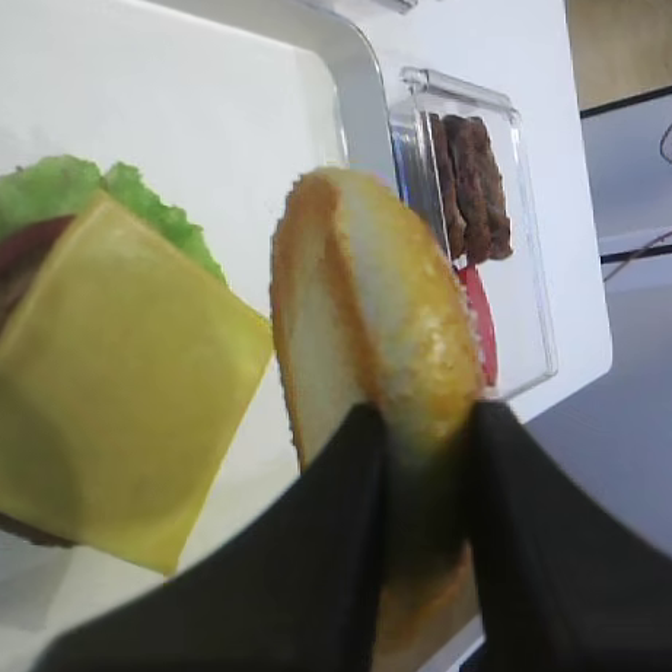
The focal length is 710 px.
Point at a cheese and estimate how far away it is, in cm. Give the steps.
Pixel: (96, 419)
Opposite edges: (46, 530), (173, 248)
Size in pixels = sqrt((173 - 46)**2 + (530 - 248)**2) = 309 px
Physical size ~ 9.1 cm
Distance from the camera = focal length * physical size / size in pixels = 710 * 9.1 / 309 = 20.9 cm
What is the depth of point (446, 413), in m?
0.109
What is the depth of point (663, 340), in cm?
189.5
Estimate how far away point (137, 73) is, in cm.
28.8
